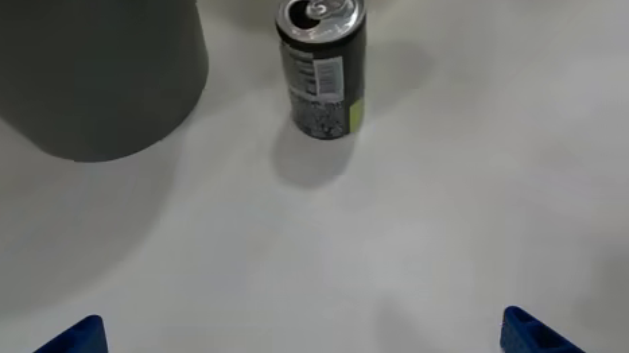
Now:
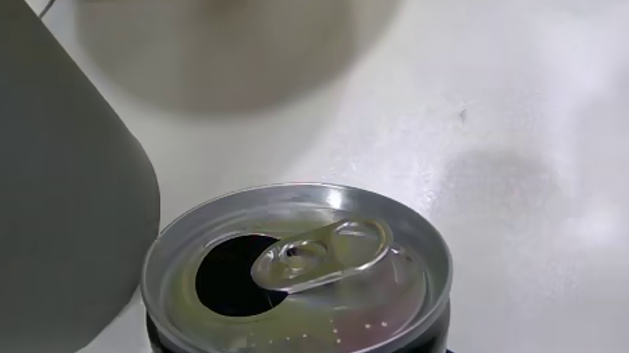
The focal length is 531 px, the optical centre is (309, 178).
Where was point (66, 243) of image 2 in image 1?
[155, 52]
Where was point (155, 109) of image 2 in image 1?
[217, 18]
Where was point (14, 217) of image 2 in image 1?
[140, 10]
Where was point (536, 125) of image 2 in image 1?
[480, 76]
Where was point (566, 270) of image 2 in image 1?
[477, 164]
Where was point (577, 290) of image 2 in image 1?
[480, 177]
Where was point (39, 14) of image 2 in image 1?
out of view
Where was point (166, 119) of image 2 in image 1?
[224, 26]
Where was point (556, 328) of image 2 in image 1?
[461, 197]
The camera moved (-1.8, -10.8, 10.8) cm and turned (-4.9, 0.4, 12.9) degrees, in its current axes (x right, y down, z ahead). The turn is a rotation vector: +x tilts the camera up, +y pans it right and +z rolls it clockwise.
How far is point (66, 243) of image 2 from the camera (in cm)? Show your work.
Match in image 1: (155, 52)
Lens distortion: small
Without the rotation = (155, 52) rotated by (4.9, -0.4, -12.9) degrees = (118, 42)
Shift in y = 42 - 243 = -201 px
Pixels from centre = 42 - 178 = -136 px
Depth = (focal length × move down - pixels from centre × move ahead) / shift = (531 × (-10.8) - (-136) × 10.8) / (-201) = (-5734.8 - (-1468.8)) / (-201) = -4266 / (-201) = 21.2 cm
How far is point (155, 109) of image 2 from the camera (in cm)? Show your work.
Match in image 1: (217, 18)
Lens distortion: small
Without the rotation = (217, 18) rotated by (4.9, -0.4, -12.9) degrees = (171, -7)
Shift in y = -7 - 109 = -116 px
Pixels from centre = -7 - 178 = -185 px
Depth = (focal length × move down - pixels from centre × move ahead) / shift = (531 × (-10.8) - (-185) × 10.8) / (-116) = (-5734.8 - (-1998)) / (-116) = -3736.8 / (-116) = 32.2 cm
